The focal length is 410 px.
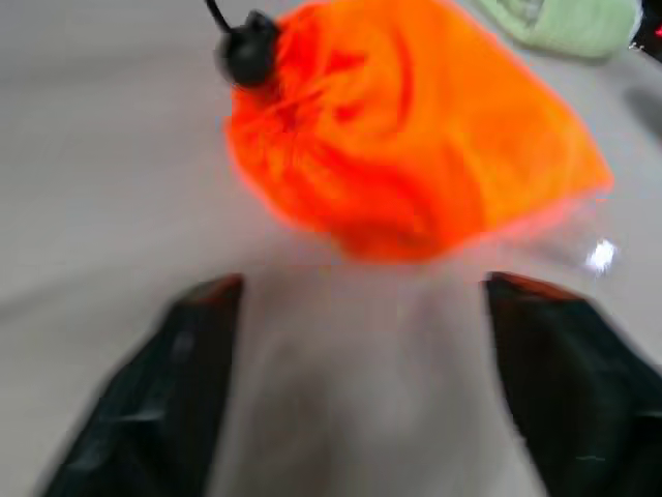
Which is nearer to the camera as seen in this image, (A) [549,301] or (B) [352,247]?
(A) [549,301]

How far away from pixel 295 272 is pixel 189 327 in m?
0.066

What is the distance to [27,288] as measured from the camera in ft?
0.356

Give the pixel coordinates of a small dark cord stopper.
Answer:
[248,50]

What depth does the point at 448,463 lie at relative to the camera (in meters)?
0.106

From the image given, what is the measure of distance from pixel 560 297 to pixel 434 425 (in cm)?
5.6

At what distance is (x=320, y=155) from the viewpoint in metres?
0.157

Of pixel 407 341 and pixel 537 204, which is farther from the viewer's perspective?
pixel 537 204

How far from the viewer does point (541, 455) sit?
2.80 inches

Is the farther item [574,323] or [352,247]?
[352,247]

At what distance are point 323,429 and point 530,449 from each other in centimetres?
5.1

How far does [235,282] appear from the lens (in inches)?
3.73

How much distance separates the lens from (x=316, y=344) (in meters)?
0.120

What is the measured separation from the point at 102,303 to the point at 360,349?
75 mm

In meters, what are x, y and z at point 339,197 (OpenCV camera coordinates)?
(0.006, -0.020, 0.154)

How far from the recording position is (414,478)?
104mm

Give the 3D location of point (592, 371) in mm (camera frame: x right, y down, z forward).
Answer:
(40, 18, 60)

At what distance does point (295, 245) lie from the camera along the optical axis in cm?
14.3
